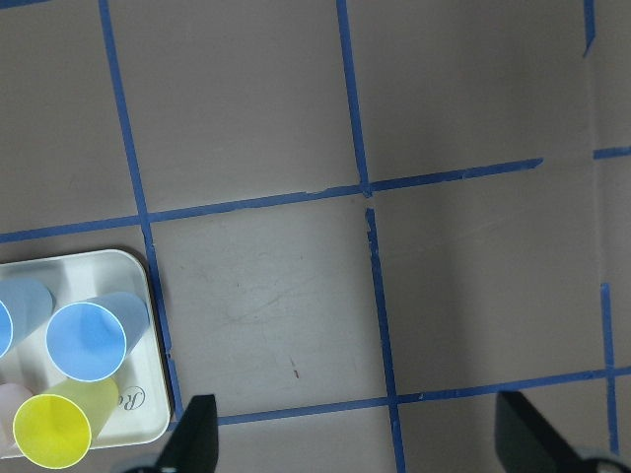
In this image, the depth of the surface at [363, 224] is roughly 48.7 cm.
The depth of the surface at [498, 19] is 45.7 cm.
The surface at [498, 19] and the surface at [52, 40] are 45.5 cm apart.
The camera depth at the surface at [613, 448] is 51.2 cm.
